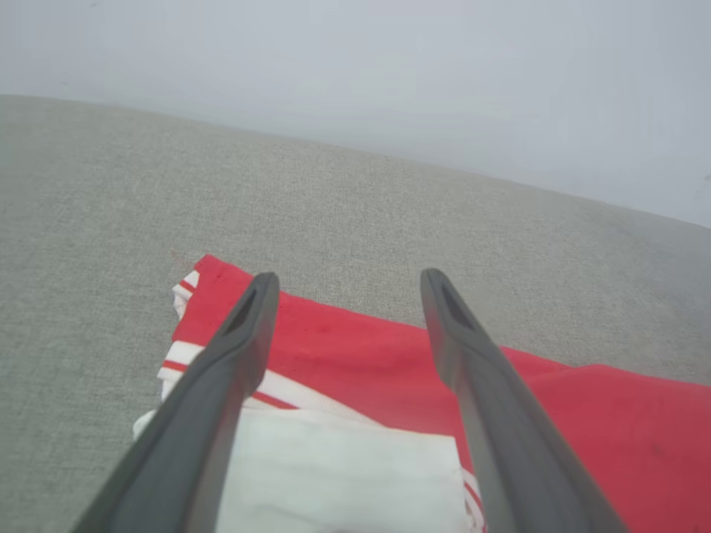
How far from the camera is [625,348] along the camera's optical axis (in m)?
0.28

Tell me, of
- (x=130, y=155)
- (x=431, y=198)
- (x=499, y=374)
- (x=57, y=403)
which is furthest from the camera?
(x=431, y=198)

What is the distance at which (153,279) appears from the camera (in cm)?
22.7

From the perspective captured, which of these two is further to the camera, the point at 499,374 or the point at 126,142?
the point at 126,142

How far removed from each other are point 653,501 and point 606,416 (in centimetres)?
4.8

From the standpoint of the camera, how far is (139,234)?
0.25 m

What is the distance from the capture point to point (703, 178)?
2.176ft

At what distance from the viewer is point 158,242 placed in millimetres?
248

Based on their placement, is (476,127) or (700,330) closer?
(700,330)

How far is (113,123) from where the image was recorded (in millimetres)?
348

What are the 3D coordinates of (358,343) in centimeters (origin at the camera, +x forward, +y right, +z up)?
(21.7, 0.2, -4.5)

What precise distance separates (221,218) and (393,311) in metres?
0.15

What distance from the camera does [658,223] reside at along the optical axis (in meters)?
0.47

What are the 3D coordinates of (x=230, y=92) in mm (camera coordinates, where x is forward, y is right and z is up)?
(519, -180, 252)

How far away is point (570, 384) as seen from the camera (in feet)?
0.77

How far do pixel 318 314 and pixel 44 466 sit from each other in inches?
5.67

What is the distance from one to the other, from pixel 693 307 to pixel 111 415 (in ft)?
1.56

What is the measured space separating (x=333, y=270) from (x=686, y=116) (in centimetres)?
70.0

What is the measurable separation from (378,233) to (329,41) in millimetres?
328

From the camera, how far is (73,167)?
28.5 centimetres

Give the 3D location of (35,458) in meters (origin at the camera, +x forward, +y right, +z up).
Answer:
(0.158, -0.139, -0.084)

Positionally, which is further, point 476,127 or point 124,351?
point 476,127

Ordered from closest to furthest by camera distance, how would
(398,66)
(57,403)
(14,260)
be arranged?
(57,403)
(14,260)
(398,66)
